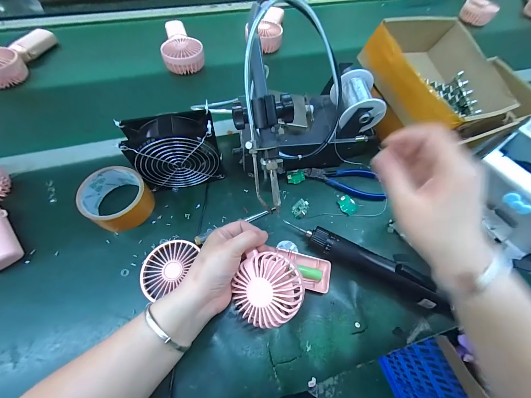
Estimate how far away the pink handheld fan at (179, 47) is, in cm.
55.1
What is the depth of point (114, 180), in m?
0.333
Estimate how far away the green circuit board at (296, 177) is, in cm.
41.6
